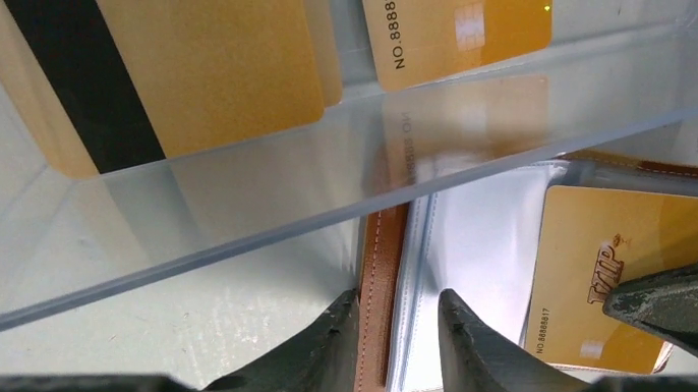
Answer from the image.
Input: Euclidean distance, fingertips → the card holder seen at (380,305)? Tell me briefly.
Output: The gap is 0.7 cm.
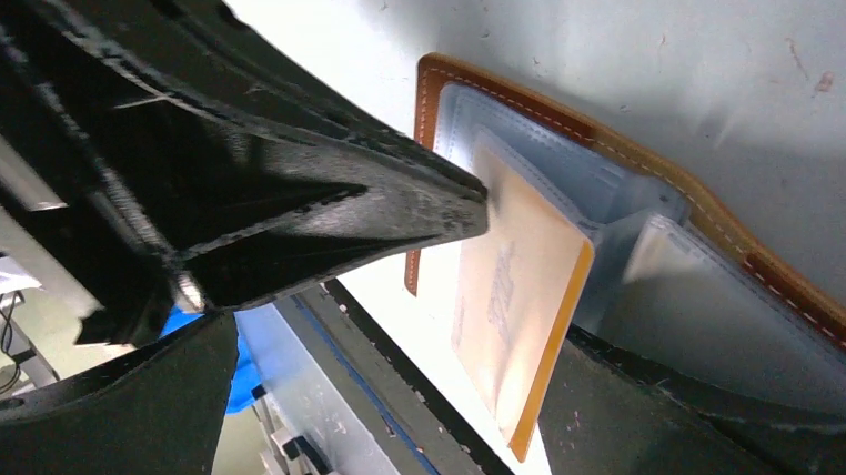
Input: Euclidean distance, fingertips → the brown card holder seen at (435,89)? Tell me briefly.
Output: The gap is 7.1 cm.
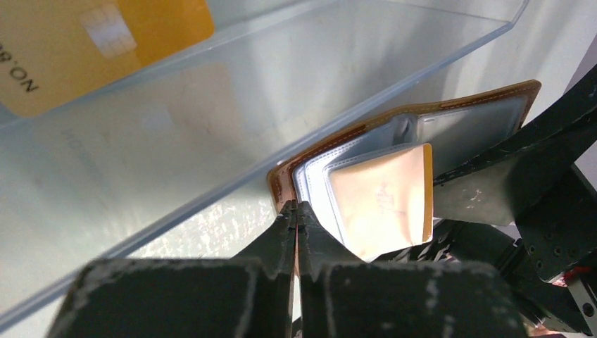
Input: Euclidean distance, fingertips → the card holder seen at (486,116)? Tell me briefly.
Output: The gap is 12.0 cm.
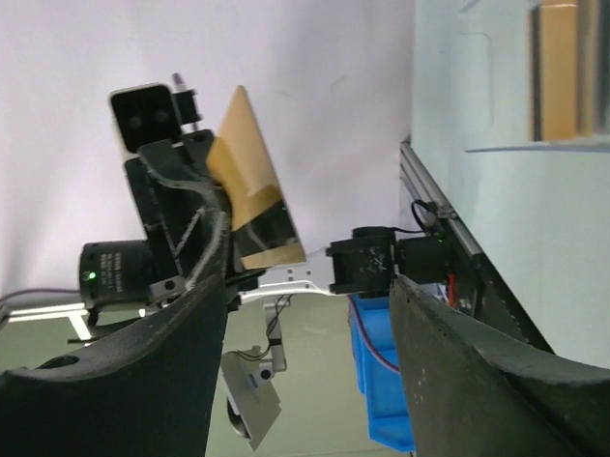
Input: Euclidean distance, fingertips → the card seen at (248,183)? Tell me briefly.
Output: The gap is 4.1 cm.
